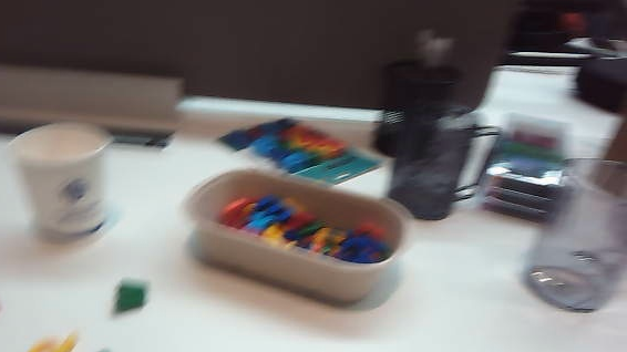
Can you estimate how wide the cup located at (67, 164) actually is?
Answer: 60 mm
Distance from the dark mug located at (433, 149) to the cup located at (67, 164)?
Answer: 317 mm
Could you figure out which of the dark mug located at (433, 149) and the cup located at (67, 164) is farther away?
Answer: The dark mug
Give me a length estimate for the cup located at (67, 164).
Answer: 96 mm
